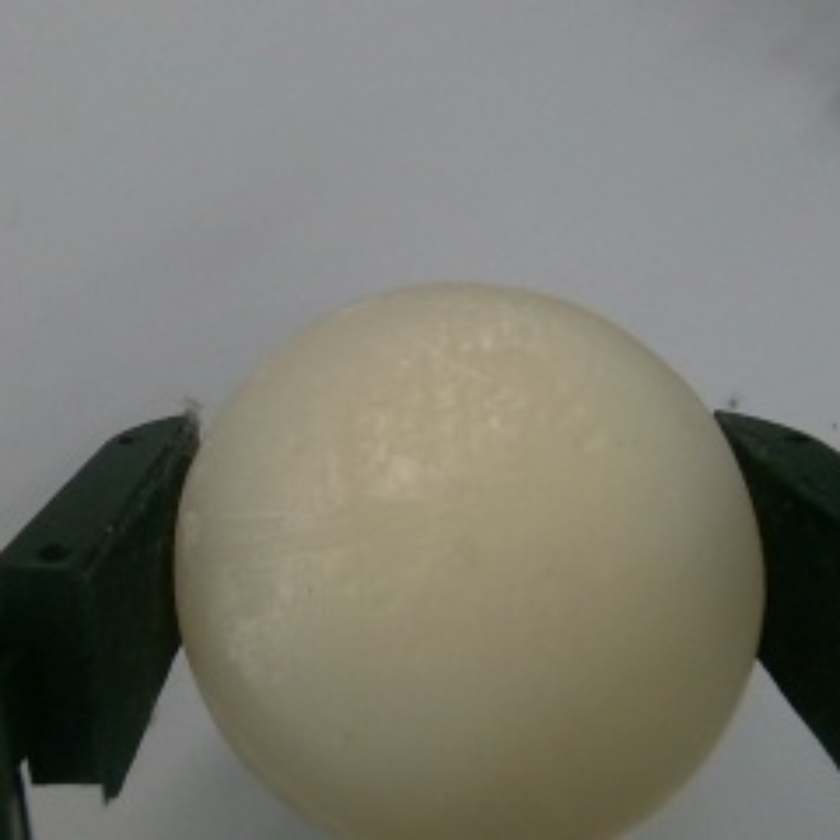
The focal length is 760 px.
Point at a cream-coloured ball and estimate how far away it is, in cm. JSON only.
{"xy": [470, 561], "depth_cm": 7.2}
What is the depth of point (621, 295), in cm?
20.0
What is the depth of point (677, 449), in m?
0.08
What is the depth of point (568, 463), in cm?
7.6
